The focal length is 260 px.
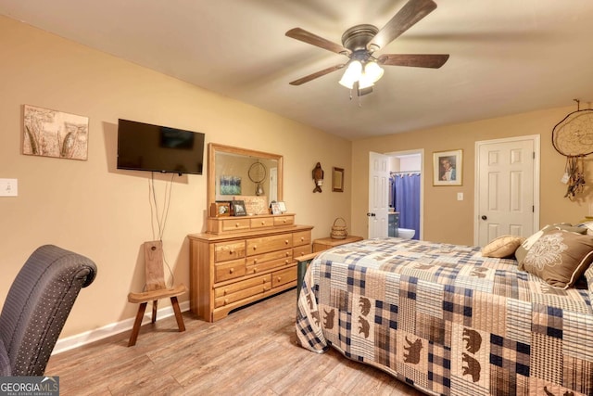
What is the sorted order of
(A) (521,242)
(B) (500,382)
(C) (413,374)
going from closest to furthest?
(B) (500,382)
(C) (413,374)
(A) (521,242)

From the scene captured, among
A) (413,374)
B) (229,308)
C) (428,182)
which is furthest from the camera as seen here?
(428,182)

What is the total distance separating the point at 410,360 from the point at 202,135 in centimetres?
264

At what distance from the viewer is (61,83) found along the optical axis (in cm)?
201

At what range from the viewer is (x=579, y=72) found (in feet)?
7.83

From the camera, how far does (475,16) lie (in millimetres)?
1668

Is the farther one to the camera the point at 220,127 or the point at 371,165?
the point at 371,165

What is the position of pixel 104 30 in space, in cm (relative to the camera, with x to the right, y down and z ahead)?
(-139, -121, 188)

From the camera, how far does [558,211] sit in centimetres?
331

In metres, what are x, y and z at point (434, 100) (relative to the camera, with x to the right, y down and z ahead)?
(1.64, -1.16, 3.09)

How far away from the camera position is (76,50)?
2057 millimetres

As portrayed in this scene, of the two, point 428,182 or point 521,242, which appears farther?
point 428,182

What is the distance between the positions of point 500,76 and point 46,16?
369 centimetres

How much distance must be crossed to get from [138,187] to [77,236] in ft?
1.98

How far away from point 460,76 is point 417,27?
3.28 ft

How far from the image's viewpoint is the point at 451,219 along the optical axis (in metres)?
4.11

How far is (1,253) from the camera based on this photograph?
71.1 inches

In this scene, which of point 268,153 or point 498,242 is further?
point 268,153

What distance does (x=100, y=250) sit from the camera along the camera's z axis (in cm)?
221

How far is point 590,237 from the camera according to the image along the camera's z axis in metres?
1.45

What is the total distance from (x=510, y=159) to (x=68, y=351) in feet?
17.5

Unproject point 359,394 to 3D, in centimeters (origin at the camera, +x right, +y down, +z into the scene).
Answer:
(39, 122, 161)

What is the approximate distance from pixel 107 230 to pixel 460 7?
3091 mm
